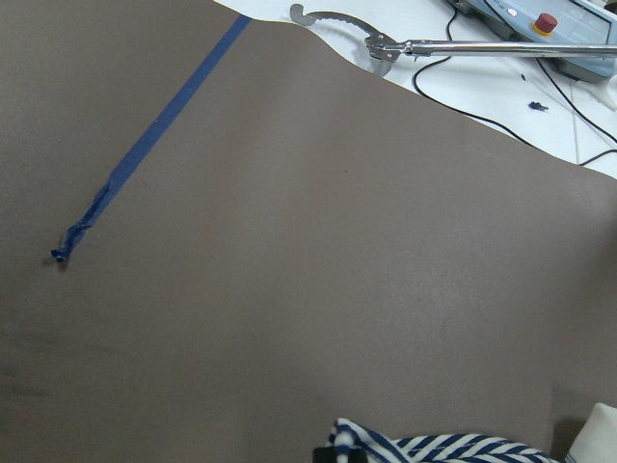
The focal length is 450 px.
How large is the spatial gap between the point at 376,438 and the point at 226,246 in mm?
127

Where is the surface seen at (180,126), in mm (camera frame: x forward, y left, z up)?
(289, 83, 69)

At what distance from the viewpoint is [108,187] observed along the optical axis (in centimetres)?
25.1

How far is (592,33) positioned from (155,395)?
2.804 feet

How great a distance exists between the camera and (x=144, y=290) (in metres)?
0.226

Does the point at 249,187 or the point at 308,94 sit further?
the point at 308,94

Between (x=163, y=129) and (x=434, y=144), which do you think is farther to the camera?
(x=434, y=144)

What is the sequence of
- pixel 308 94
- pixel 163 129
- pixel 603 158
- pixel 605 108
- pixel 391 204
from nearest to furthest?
pixel 163 129 < pixel 391 204 < pixel 308 94 < pixel 603 158 < pixel 605 108

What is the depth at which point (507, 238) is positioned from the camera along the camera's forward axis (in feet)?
1.042

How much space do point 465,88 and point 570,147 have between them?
159mm

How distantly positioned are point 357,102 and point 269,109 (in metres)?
0.074

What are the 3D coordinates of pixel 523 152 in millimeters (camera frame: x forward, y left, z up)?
(377, -181, 68)

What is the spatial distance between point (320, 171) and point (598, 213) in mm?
235

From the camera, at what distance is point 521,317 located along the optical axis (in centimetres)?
28.4

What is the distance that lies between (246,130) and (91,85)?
102mm

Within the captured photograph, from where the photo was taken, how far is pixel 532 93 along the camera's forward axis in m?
0.637

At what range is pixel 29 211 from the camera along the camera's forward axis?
231 millimetres

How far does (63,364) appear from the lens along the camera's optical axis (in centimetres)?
19.8

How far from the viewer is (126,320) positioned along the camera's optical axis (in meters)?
0.216

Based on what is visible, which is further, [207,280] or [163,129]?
[163,129]

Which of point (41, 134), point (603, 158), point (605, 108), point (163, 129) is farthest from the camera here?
point (605, 108)

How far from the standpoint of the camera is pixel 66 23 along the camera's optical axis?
30.9 centimetres

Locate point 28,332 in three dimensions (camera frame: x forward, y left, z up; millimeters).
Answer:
(201, 126, -44)
